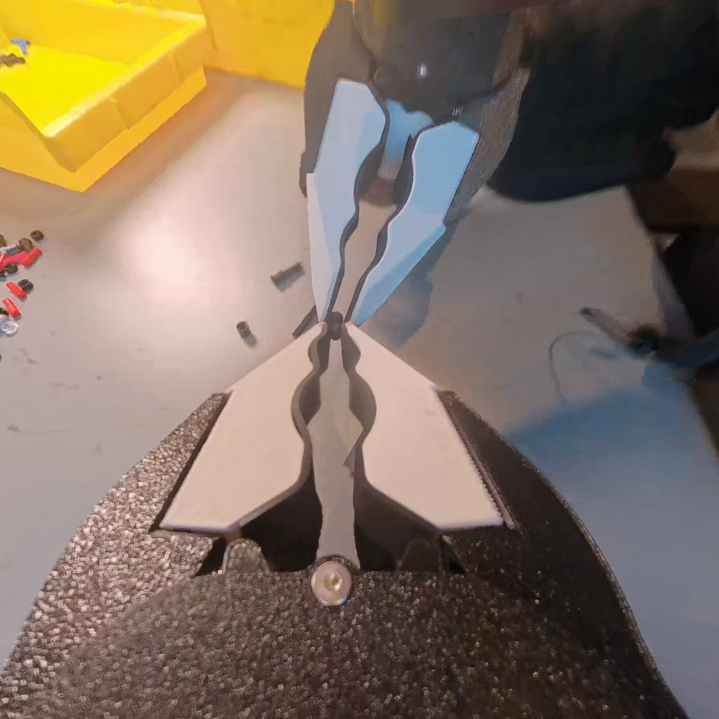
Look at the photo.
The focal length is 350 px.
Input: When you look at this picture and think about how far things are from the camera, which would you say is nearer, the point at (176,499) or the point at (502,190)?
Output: point at (176,499)
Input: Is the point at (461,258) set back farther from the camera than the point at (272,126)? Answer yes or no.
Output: No
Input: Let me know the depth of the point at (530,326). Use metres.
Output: 0.230
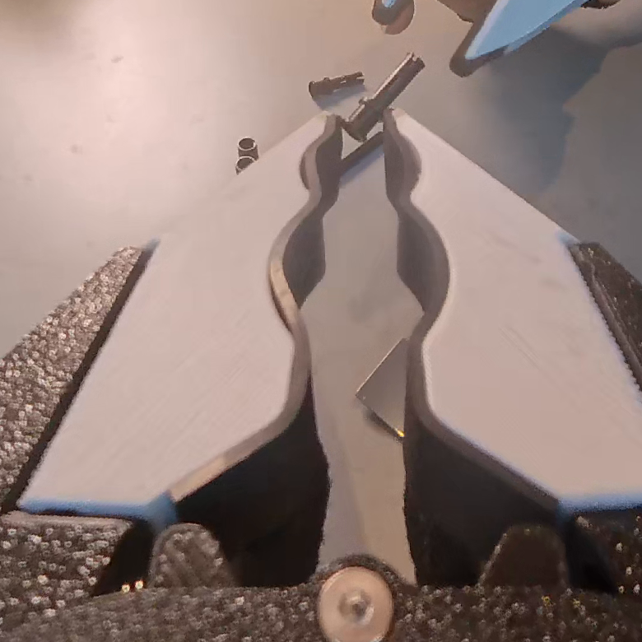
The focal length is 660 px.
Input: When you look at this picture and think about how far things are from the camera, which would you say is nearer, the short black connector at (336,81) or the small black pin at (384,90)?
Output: small black pin
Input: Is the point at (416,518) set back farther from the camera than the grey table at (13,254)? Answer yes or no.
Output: No
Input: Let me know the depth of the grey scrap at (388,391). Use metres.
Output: 0.200
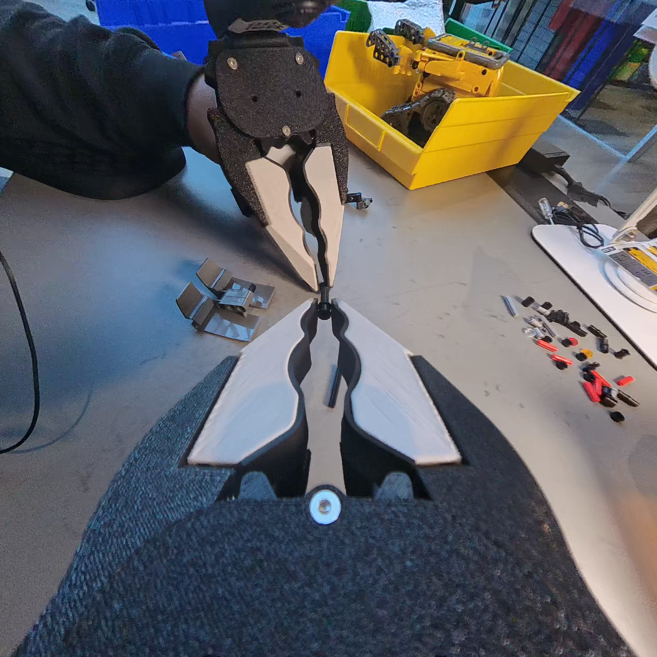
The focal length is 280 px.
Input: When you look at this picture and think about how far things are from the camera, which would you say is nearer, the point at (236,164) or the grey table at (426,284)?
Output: point at (236,164)
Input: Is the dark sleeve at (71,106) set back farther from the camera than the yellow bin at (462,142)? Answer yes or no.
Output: No
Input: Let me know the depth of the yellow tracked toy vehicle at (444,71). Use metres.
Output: 0.332
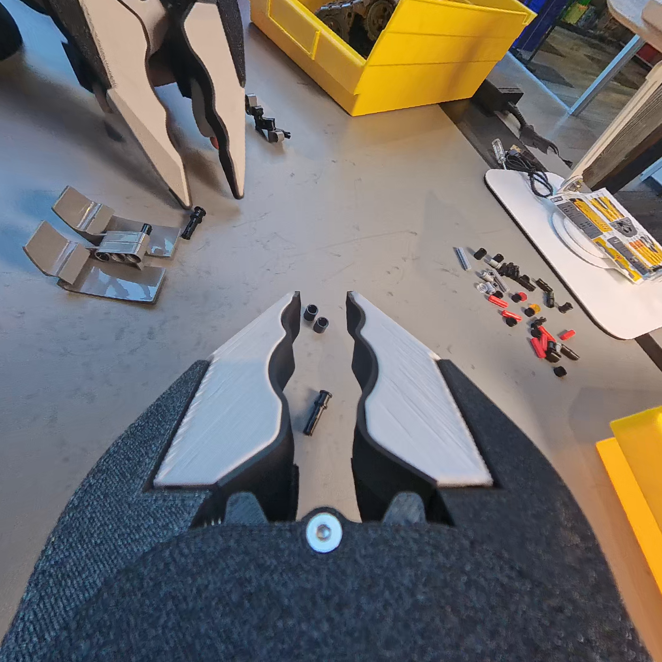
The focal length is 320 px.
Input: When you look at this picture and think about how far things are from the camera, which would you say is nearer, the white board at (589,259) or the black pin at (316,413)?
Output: black pin
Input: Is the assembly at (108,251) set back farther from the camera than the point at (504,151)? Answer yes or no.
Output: No
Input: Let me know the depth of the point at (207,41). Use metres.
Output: 0.181
